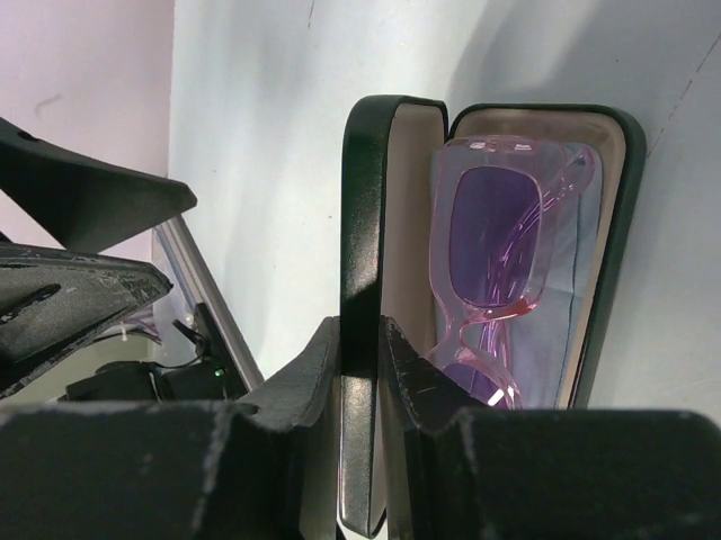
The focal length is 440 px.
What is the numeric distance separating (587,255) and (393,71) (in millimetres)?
128

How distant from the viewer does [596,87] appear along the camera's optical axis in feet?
0.467

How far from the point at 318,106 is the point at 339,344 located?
7.77 inches

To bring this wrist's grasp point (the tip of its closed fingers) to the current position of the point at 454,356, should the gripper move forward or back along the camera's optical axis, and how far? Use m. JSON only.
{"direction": "forward", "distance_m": 0.042}

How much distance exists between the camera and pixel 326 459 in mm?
77

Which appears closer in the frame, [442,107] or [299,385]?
[299,385]

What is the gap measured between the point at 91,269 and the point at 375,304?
0.108m

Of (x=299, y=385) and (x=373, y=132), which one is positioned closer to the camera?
(x=299, y=385)

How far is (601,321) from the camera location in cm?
15.5

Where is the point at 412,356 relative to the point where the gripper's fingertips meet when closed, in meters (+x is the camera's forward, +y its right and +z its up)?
(-0.044, 0.012, -0.003)

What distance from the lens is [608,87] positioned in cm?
13.9

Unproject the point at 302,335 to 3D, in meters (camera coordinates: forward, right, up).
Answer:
(0.345, -0.049, -0.049)

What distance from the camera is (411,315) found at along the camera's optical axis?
0.184 meters

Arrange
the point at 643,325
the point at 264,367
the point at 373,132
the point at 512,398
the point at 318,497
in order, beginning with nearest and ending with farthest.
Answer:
1. the point at 318,497
2. the point at 373,132
3. the point at 643,325
4. the point at 512,398
5. the point at 264,367

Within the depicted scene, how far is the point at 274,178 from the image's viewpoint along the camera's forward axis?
33.7cm

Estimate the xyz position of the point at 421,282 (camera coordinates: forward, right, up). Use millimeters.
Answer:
(188, 24, -4)

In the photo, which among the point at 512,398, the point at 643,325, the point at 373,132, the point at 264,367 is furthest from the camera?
the point at 264,367

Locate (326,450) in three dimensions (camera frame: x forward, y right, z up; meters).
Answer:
(0.077, -0.007, -0.031)

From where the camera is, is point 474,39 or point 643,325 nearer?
point 643,325

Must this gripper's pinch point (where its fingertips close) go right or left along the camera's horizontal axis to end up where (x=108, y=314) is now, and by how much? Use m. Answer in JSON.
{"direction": "left", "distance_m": 0.101}

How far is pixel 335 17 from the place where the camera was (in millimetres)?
243

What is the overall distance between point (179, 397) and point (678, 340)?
44.0 centimetres

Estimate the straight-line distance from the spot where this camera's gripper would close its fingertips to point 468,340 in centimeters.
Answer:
6.0

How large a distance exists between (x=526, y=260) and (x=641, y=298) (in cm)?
4.0

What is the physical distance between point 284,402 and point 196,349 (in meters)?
0.483

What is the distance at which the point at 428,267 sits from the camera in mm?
188

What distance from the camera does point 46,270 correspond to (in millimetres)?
158
